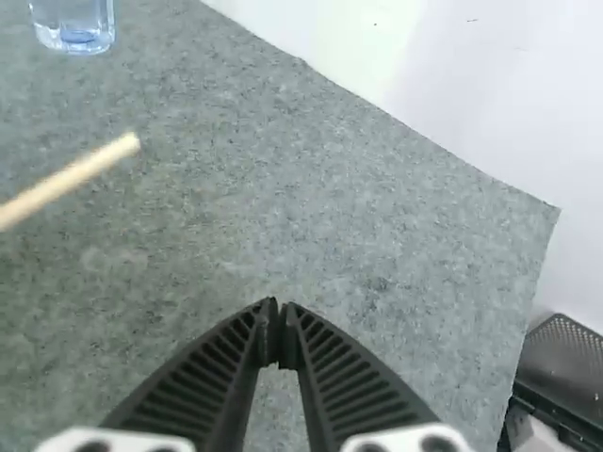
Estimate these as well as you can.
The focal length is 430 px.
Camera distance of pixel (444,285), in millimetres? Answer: It's 288 mm away.
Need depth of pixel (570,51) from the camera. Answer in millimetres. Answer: Pixel (570,51) sits about 343 mm away.
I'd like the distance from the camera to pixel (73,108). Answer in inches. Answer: Roughly 11.8 in.
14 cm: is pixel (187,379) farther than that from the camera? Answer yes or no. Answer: no
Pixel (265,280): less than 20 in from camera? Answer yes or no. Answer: yes
